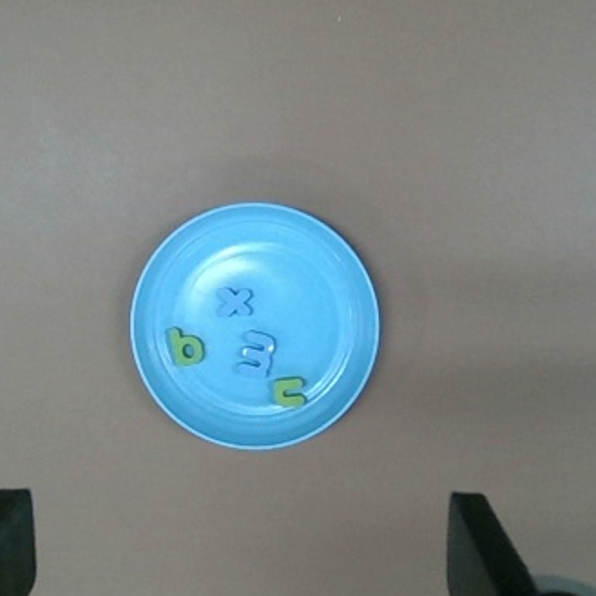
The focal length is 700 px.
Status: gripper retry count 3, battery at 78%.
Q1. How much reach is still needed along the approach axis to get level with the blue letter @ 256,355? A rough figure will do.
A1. About 42 cm.

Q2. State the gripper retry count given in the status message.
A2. The gripper retry count is 3.

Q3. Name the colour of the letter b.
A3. The letter b is green.

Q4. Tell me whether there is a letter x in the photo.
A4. Yes, there is.

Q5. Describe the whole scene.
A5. A round blue plate sits on a plain brownish-grey surface, holding four small letter shapes, two green and two blue. Dark gripper fingers show at the bottom corners of the view.

